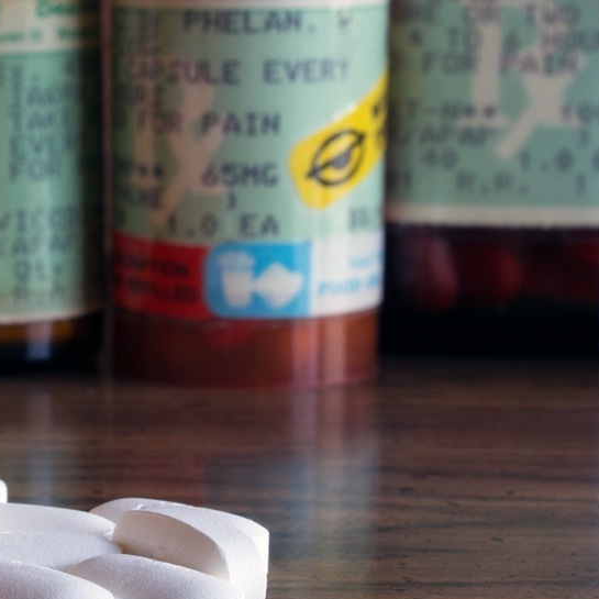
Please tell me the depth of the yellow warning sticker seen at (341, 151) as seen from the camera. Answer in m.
0.260 m
